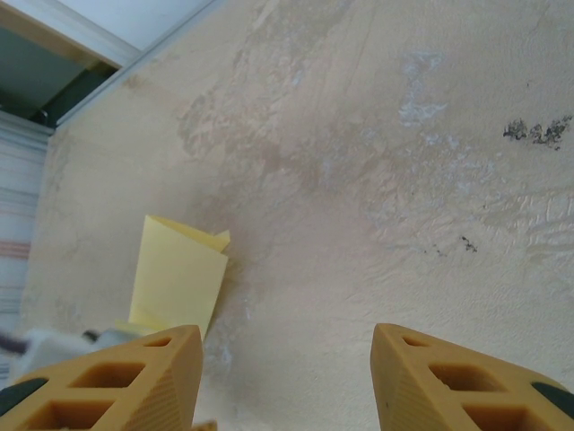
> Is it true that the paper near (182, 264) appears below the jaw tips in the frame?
No
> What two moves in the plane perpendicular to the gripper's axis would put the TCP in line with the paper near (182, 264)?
Left by 99 millimetres, down by 119 millimetres
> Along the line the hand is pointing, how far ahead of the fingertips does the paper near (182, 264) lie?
204 millimetres
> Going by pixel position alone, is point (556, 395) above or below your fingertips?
Below
